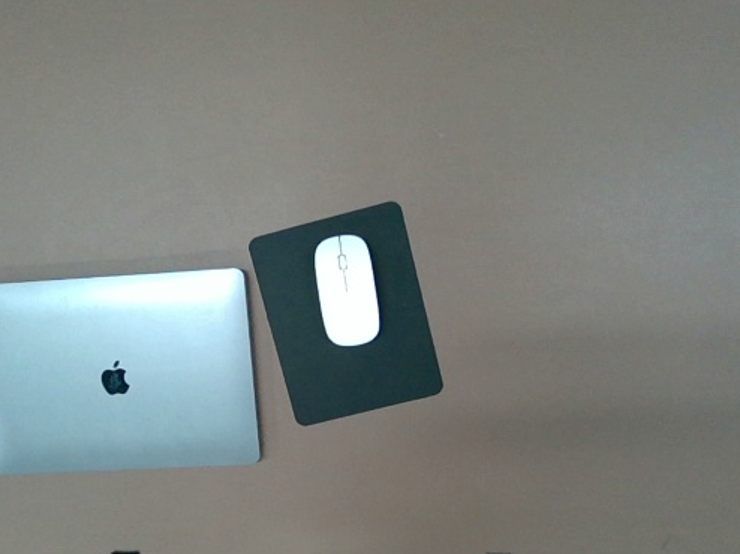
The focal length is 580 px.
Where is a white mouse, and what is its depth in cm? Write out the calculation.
Position in the image: (342, 259)
Endpoints: (338, 235), (355, 345)
Size in the image = √((355 - 338)² + (345 - 235)²) = 111 px
True size ≈ 11.3 cm
Depth = focal length × true size / size in the image = 580 × 11.3 / 111 = 59.0 cm
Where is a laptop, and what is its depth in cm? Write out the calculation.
Position in the image: (110, 373)
Endpoints: (106, 278), (119, 469)
Size in the image = √((119 - 106)² + (469 - 278)²) = 191 px
True size ≈ 21.0 cm
Depth = focal length × true size / size in the image = 580 × 21.0 / 191 = 63.8 cm
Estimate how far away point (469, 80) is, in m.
0.579
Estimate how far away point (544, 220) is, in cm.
59.7
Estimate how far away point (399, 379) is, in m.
0.626
